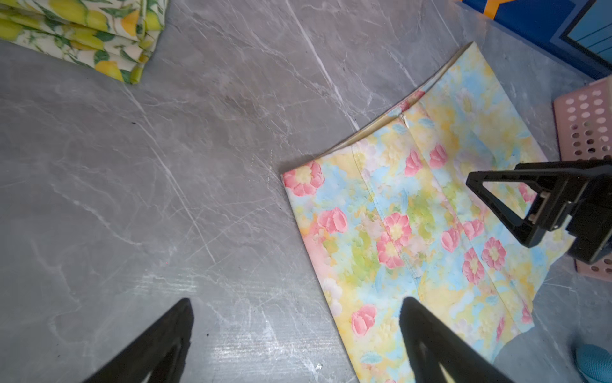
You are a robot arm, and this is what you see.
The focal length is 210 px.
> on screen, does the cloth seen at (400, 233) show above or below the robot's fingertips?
Above.
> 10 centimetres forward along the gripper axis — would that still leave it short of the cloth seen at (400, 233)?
Yes.
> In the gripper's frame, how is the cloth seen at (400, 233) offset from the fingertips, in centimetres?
13.2 centimetres right, then 8.8 centimetres down, then 16.2 centimetres forward.
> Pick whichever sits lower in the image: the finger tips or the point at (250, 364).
The point at (250, 364).
